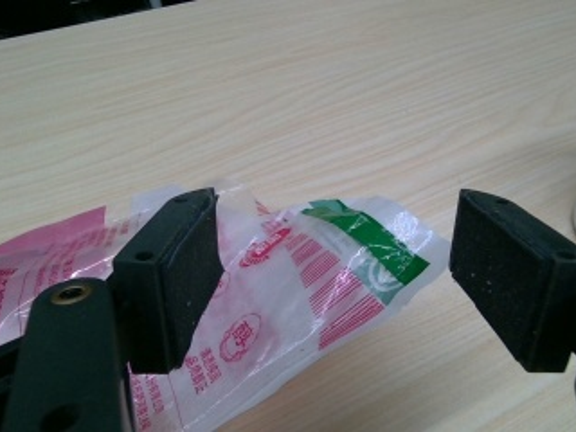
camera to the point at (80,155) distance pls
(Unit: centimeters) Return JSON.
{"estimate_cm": 29}
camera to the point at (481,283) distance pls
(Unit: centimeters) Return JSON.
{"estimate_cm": 9}
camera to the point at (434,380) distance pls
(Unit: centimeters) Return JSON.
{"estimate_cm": 17}
